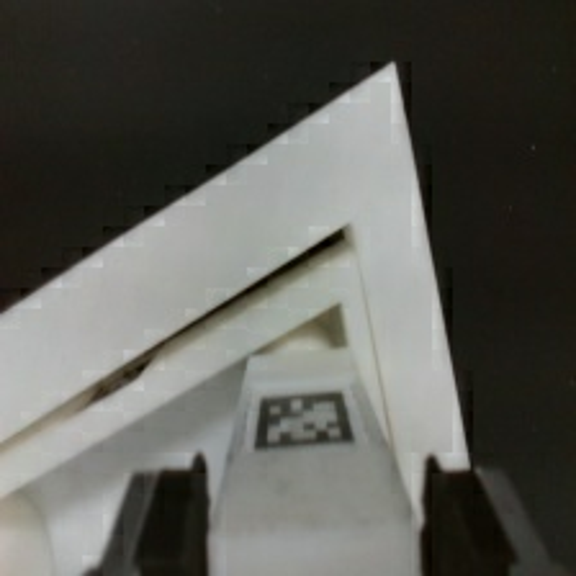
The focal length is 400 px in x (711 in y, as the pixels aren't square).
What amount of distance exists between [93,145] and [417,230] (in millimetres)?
110

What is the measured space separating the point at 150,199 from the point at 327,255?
6.7 centimetres

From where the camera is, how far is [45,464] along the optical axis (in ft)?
0.41

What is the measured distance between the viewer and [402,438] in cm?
12.1

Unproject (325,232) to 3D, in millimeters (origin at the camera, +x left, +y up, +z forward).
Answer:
(-10, 8, 117)

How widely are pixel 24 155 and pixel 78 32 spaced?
0.03 metres

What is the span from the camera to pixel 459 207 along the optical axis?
0.473 ft

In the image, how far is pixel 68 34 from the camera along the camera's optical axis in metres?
0.14

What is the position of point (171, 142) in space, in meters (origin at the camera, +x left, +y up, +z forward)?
(0.043, 0.028, 0.143)

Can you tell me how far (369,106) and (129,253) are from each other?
7.2 centimetres

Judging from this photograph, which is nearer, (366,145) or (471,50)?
(366,145)

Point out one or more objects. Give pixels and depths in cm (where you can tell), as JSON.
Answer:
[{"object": "panel", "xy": [392, 232], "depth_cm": 11.6}, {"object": "white leg", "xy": [309, 451]}]

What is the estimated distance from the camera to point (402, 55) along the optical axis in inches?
5.55

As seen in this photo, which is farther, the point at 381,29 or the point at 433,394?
the point at 381,29

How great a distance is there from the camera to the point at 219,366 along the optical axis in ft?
0.40

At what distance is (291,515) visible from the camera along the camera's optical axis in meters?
0.07

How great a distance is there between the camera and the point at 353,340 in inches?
4.69
